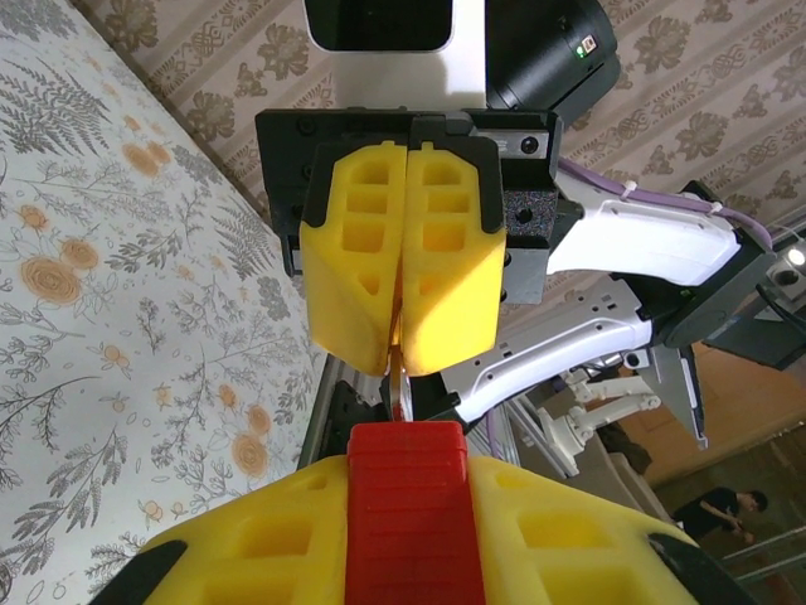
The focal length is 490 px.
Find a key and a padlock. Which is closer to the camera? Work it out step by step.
Key: pixel (401, 385), depth ~ 10.7 cm
Padlock: pixel (409, 506), depth ~ 7.6 cm
Depths: 7.6 < 10.7
Closer: padlock
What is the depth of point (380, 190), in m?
0.128
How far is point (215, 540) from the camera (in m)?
0.066
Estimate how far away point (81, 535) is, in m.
0.275
